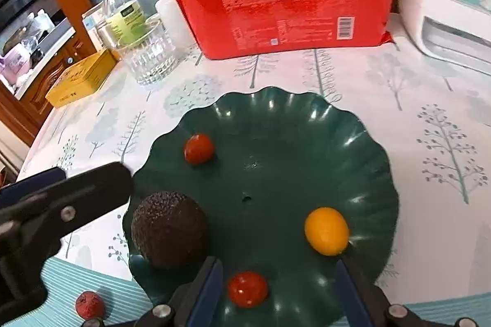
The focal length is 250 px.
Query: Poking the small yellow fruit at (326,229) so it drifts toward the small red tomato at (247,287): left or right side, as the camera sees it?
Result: Right.
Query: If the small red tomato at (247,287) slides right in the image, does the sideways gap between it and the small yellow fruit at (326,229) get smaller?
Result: Yes.
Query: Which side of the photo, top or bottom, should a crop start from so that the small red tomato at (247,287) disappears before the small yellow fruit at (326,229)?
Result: Bottom.
